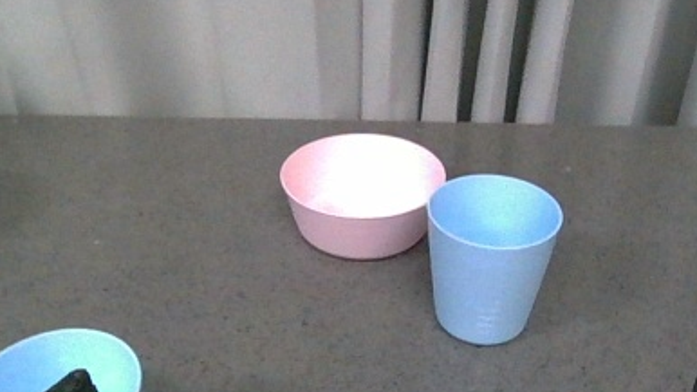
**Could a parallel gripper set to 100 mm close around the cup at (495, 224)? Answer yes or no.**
yes

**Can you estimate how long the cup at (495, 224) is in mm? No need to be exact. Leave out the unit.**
103

